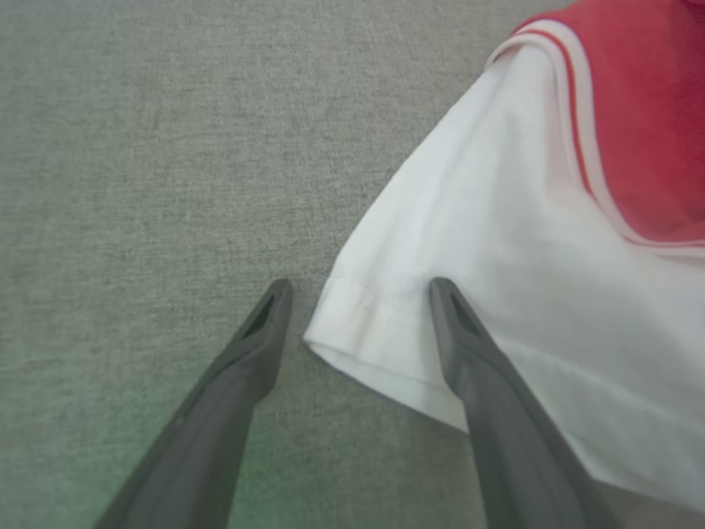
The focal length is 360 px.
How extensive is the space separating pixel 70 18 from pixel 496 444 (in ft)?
0.573

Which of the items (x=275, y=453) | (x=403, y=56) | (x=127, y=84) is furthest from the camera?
(x=403, y=56)

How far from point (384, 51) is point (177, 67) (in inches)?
2.78

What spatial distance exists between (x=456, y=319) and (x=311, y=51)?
10.3cm

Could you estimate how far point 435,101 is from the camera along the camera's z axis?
0.416ft

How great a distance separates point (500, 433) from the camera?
0.065 m

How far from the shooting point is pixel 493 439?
0.213 feet

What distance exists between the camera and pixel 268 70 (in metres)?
0.120

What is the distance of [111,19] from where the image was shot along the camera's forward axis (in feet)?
0.385

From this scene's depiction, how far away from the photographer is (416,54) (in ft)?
0.431

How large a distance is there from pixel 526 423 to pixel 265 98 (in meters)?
0.116

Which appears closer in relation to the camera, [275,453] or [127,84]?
[275,453]

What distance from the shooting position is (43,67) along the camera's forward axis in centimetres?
10.8

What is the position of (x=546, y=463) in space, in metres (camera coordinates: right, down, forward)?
(0.033, 0.033, 0.057)

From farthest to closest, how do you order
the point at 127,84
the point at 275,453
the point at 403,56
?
the point at 403,56, the point at 127,84, the point at 275,453

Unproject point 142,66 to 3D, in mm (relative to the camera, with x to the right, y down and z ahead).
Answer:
(-66, -63, 113)

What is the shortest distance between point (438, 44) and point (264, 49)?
6.4cm

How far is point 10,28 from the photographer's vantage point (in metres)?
0.111

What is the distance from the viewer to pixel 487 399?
7.1 centimetres

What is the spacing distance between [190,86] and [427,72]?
81 mm

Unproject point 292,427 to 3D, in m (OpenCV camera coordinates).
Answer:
(-0.016, 0.043, 0.091)

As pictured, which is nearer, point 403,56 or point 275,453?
point 275,453
